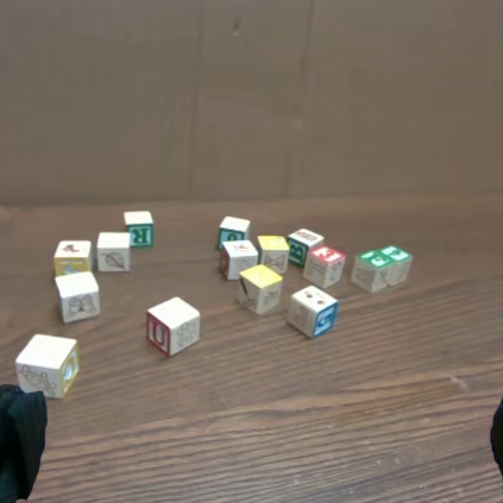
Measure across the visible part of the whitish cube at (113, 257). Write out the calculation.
Real size ≈ 3.9 cm
Edge pixels: (113, 232), (113, 271)
Size in the image = 271 - 232 = 39 px
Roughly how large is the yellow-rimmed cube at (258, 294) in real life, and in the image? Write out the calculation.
Real size ≈ 4.3 cm
Edge pixels: (255, 311), (264, 266)
Size in the image = √((264 - 255)² + (311 - 266)²) = 46 px
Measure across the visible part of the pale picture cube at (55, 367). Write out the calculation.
Real size ≈ 4.3 cm
Edge pixels: (15, 362), (79, 370)
Size in the image = √((79 - 15)² + (370 - 362)²) = 64 px
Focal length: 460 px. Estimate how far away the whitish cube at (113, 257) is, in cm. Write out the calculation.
Distance from the camera = focal length · real size / size in the image = 460 · 3.9 / 39 = 46.0 cm
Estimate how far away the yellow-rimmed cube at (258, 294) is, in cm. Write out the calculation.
Distance from the camera = focal length · real size / size in the image = 460 · 4.3 / 46 = 43.0 cm
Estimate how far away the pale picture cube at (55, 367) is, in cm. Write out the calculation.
Distance from the camera = focal length · real size / size in the image = 460 · 4.3 / 64 = 30.9 cm
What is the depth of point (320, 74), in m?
0.620
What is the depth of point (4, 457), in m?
0.084
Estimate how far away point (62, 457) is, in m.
0.273
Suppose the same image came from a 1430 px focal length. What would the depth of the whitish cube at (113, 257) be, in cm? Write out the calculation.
Distance from the camera = focal length · real size / size in the image = 1430 · 3.9 / 39 = 143.0 cm
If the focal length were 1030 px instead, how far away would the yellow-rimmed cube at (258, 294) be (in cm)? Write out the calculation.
Distance from the camera = focal length · real size / size in the image = 1030 · 4.3 / 46 = 96.3 cm
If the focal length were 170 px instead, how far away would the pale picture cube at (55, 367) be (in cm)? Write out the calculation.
Distance from the camera = focal length · real size / size in the image = 170 · 4.3 / 64 = 11.4 cm
